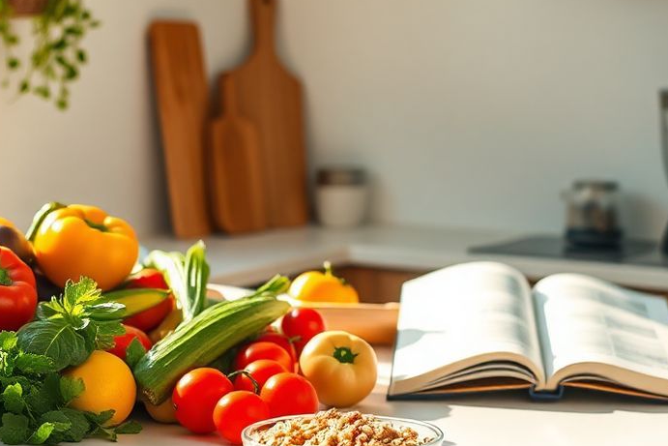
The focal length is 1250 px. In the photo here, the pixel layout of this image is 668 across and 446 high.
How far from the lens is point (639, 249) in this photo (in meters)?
3.01

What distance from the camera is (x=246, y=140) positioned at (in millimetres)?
3297

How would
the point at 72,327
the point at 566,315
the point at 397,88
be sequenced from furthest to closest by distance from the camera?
the point at 397,88 → the point at 566,315 → the point at 72,327

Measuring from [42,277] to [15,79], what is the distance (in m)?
1.54

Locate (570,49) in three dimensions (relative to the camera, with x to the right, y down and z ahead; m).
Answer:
(0.61, -0.45, 3.25)

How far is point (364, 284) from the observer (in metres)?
3.08

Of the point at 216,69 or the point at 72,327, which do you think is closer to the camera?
the point at 72,327

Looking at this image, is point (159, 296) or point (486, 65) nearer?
point (159, 296)

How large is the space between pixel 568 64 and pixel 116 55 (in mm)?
1157

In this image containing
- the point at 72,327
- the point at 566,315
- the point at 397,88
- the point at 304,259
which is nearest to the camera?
the point at 72,327

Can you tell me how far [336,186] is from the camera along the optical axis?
347 cm

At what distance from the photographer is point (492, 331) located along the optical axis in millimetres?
1381

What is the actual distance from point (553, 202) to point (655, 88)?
0.40 m

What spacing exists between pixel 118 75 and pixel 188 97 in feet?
0.77

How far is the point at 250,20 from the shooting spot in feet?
11.8

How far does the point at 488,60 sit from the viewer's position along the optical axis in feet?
11.0

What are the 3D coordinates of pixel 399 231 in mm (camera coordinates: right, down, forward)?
(178, 24, 3382)

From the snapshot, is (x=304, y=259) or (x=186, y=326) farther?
(x=304, y=259)

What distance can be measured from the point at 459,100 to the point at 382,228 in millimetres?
409

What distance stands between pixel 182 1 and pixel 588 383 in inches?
87.4

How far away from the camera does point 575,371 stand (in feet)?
4.31

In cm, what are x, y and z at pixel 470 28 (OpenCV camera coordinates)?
(37, -52, 338)

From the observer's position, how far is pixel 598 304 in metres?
1.55
